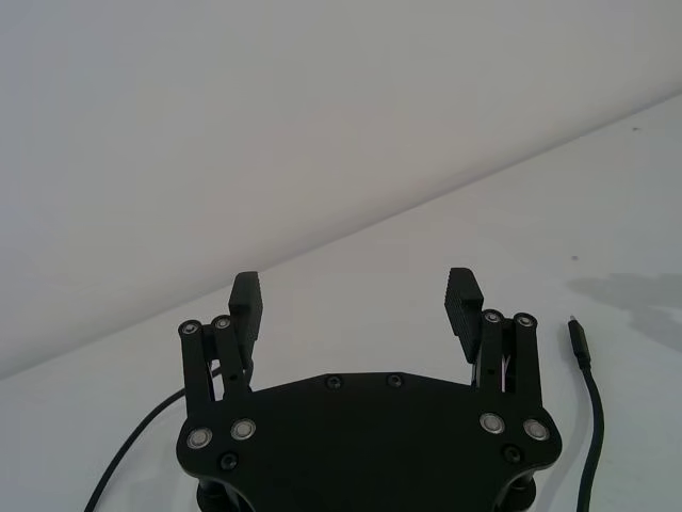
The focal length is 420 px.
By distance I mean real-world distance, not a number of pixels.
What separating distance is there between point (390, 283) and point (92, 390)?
0.316 m

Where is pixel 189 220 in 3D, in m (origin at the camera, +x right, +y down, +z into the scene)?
(-0.147, -0.037, 0.408)

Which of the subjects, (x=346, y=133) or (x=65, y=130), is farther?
(x=346, y=133)

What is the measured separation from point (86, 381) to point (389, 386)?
0.407 metres

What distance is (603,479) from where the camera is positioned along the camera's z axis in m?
0.241

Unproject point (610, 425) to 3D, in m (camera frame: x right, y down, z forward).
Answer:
(0.172, 0.107, 0.265)

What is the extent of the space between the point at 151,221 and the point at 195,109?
11.1 cm

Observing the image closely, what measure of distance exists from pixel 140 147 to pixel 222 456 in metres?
0.341

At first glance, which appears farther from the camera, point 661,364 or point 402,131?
point 402,131

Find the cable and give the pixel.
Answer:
(598, 424)

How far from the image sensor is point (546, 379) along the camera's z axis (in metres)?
0.301

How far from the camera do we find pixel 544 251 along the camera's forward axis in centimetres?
43.2

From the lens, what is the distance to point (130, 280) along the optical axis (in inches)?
15.78

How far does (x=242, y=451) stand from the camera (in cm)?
9.7

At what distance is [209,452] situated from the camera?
0.097 meters

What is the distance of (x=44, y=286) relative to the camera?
0.369 metres

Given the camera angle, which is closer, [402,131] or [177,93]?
[177,93]

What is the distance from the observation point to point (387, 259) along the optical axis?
0.470 meters
